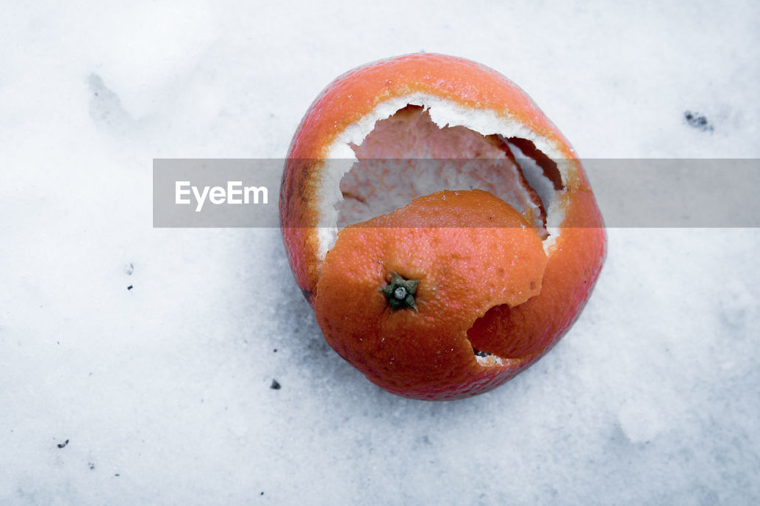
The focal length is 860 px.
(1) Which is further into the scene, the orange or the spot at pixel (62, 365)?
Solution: The spot at pixel (62, 365)
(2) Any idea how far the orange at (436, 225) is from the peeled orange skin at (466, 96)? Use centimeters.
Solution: About 2.7 cm
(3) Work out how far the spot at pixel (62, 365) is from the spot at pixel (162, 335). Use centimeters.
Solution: About 2.5 cm
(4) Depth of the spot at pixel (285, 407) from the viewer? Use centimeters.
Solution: About 20.4 cm
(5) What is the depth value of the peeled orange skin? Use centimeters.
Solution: About 16.3 cm
